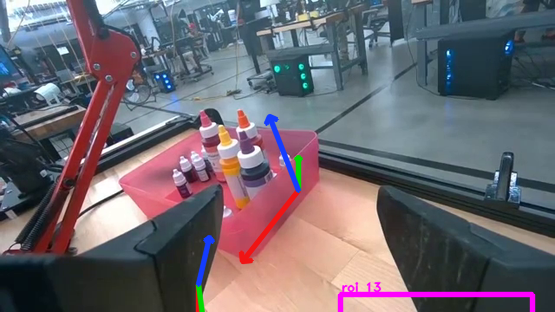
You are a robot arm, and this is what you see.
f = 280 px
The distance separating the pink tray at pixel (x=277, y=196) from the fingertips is 0.21 meters.
